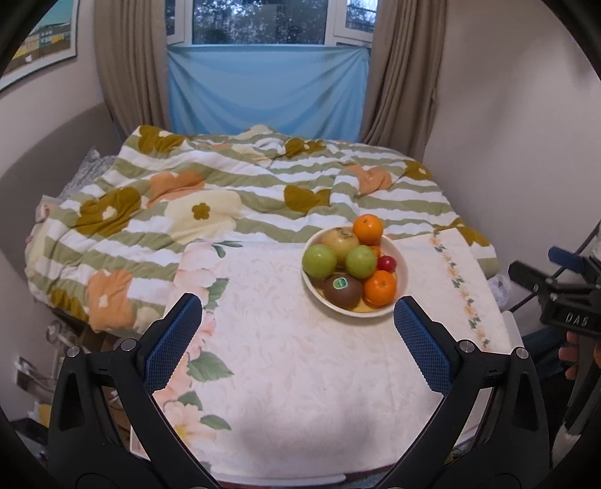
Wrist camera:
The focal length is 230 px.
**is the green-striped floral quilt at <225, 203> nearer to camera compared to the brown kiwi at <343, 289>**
No.

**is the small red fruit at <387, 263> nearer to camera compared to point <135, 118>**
Yes.

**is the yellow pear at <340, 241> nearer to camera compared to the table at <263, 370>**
No.

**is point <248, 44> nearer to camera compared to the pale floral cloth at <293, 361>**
No.

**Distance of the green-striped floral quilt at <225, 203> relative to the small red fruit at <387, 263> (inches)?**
That's roughly 23.5 in.

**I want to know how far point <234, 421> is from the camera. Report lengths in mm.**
Close to 220 mm.

